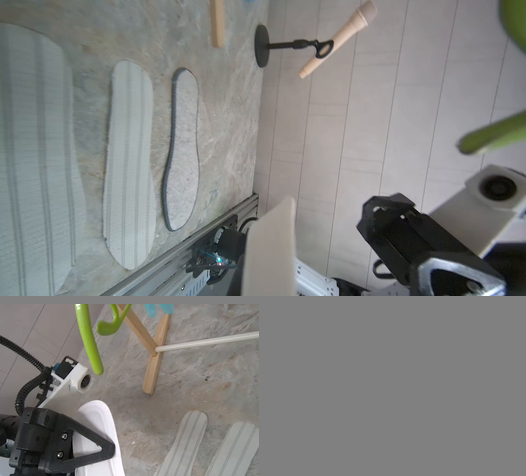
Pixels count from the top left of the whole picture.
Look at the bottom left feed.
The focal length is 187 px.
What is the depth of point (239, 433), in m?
0.334
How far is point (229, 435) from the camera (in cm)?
34.2
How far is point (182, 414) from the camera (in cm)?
40.7
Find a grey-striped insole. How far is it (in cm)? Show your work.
Location: (177, 459)
Opposite edges: (163, 461), (192, 470)
Span in pixels = √((192 − 163)² + (470 − 461)²) = 30 px
True span ≈ 5.8 cm
Distance from the camera = focal length × true span / span in pixels = 187 × 5.8 / 30 = 36.2 cm
